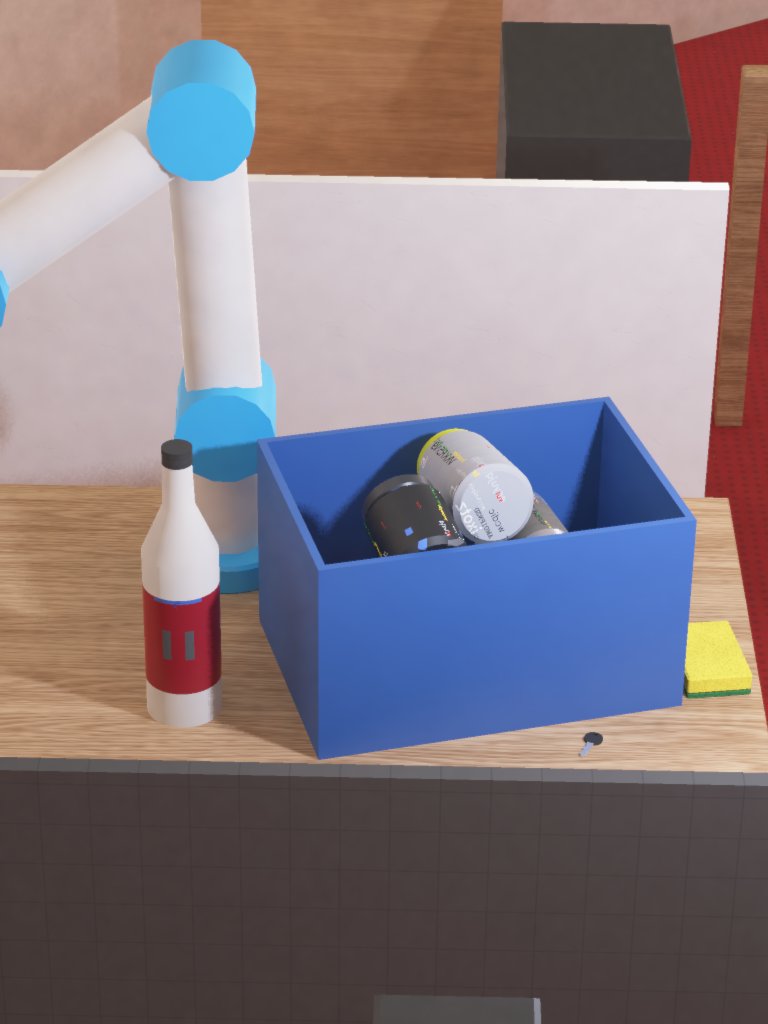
[request] does the spot at (323, 606) exceed 1.1 m in distance from the camera
Write 1 for yes and 0 for no.
[reply] 1
[request] I'd like to know the distance between the key at (590, 742) and the spot at (343, 625).
[reply] 0.29 m
[request] how far between the jar at (409, 518) and the sponge at (714, 662)
[reply] 0.39 m
[request] What's the distance to the key at (590, 742) from the camera position?
[reply] 2.77 m
[request] How far from the camera would you say the jar at (409, 518) is?
[reply] 2.68 m
[request] please estimate depth for the sponge at (714, 662)
[reply] 2.86 m
